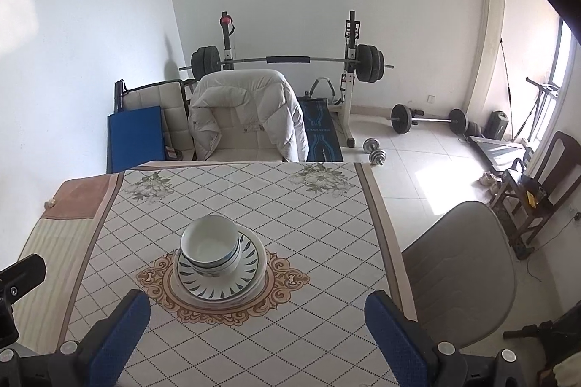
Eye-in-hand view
I need the top bowl @ x=210, y=240 at the diamond-patterned cloth @ x=311, y=354. Do I move it left or right in the picture? Answer: Right.
The diamond-patterned cloth @ x=311, y=354 is the goal: which vertical direction on screen gets the top bowl @ x=210, y=240 there? Answer: Down.
Does the width of the top bowl @ x=210, y=240 fall short of 0.07 m? Write 1 for yes and 0 for no. Answer: 0
